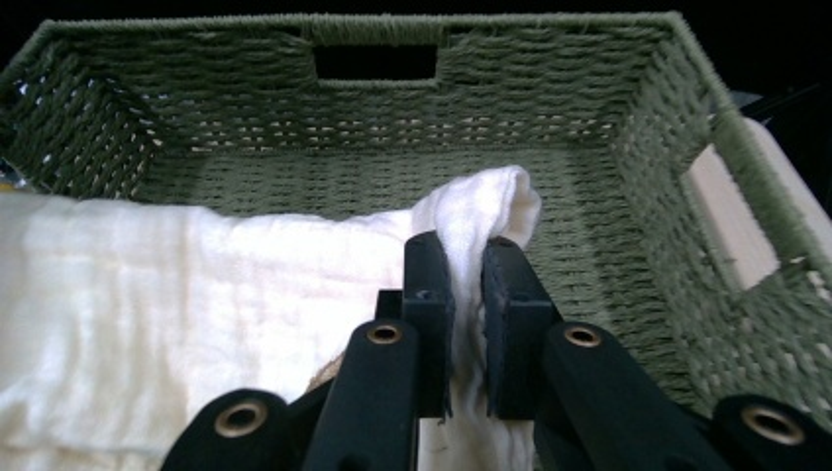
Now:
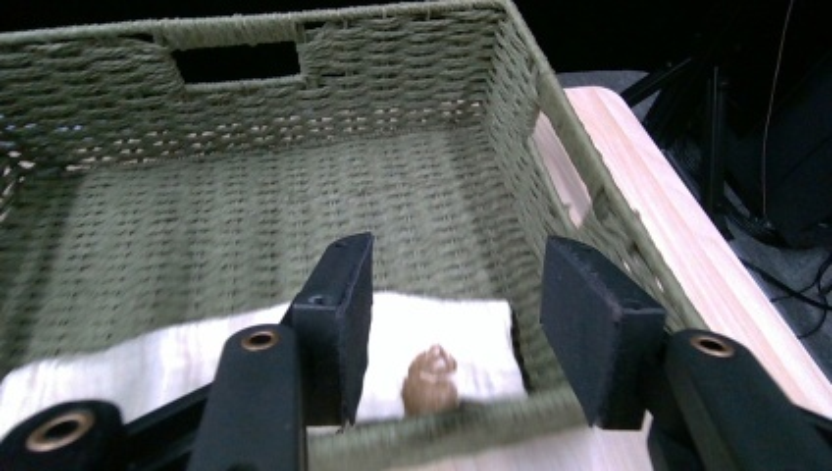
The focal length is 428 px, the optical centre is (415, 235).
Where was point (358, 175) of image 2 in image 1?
hidden
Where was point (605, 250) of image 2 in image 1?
[791, 324]
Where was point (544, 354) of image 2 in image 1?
hidden
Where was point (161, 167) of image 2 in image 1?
[277, 157]
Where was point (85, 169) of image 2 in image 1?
[207, 152]
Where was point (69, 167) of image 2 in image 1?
[193, 149]
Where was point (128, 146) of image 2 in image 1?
[251, 133]
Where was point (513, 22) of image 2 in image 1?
[683, 44]
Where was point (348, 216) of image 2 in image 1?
hidden
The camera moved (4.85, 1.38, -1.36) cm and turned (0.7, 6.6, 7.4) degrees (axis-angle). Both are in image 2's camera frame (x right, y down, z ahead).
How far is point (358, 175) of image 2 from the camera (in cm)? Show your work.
Same point in image 1: hidden, so can't triangulate
Estimated depth ≈ 35.0 cm
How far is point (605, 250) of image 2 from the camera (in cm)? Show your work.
Same point in image 1: (791, 324)
Lens distortion: small
Corrected for the turn = (791, 324) rotated by (-0.7, -6.6, -7.4) degrees = (720, 279)
Parallax in x = 720 − 605 = 115 px
Pixels from centre = 720 − 415 = 305 px
Depth = (focal length × move right − pixels from centre × move ahead) / parallax = (428 × 4.85 − 305 × (-1.36)) / 115 = (2075.8 − (-414.8)) / 115 = 2490.6 / 115 = 21.7 cm
